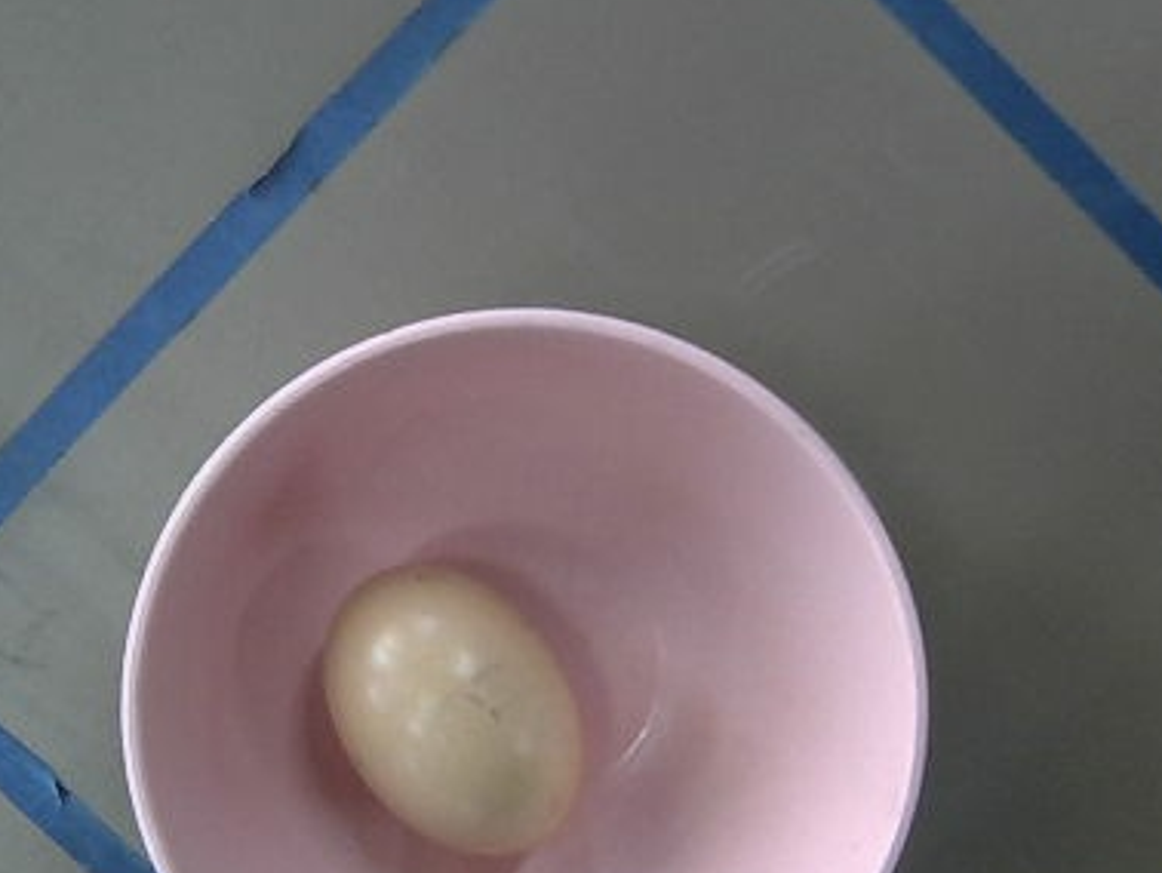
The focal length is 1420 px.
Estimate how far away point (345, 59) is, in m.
0.282
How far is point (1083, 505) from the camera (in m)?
0.290
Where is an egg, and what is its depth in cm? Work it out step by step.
Pixel: (453, 714)
Opposite edges: (346, 603), (563, 820)
Span in the image = √((563 − 346)² + (820 − 603)²) = 307 px
Physical span ≈ 5.8 cm
Depth = focal length × physical span ÷ span in the image = 1420 × 5.8 ÷ 307 = 26.8 cm
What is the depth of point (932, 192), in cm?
28.5
